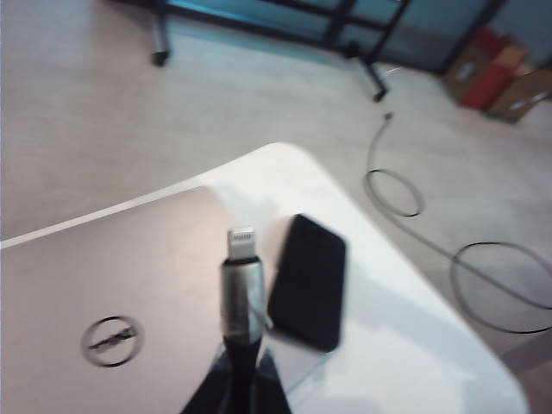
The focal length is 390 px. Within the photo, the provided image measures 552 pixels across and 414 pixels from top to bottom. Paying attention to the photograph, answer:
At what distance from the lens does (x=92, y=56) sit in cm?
164.2

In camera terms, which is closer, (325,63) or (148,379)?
(148,379)

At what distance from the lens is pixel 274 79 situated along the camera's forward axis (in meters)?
2.089

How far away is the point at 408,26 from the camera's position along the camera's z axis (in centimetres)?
267.1

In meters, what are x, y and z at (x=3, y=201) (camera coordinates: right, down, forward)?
(-0.779, -0.019, 1.091)

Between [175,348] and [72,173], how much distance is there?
1.104 metres

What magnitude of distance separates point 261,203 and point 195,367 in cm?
22.2

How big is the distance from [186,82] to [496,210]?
1.674m

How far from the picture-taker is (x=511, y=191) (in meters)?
2.250

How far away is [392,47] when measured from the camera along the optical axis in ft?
9.091

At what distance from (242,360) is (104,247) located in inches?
11.77

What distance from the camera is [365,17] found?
246.1cm

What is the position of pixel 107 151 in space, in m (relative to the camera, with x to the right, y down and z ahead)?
(-0.603, -0.195, 1.349)

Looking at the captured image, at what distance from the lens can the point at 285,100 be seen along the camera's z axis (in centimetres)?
199.3

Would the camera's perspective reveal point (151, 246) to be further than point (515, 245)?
No

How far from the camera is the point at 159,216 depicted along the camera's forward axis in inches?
15.54

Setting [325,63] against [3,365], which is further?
[325,63]

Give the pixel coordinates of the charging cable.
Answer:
(241, 292)
